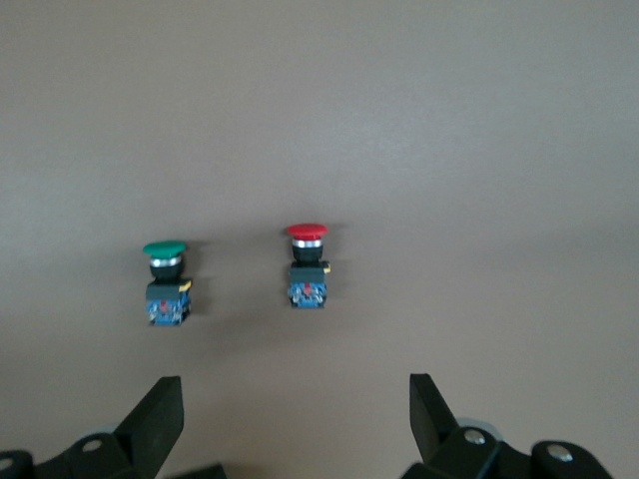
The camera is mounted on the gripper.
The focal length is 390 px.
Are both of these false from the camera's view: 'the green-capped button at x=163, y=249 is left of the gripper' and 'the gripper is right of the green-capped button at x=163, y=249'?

No.

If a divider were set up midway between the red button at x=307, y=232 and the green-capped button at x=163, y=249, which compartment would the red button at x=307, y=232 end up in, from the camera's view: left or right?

Right.

